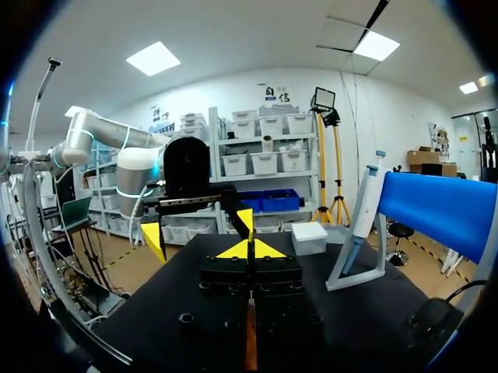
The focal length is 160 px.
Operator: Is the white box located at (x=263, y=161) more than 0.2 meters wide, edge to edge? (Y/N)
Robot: Y
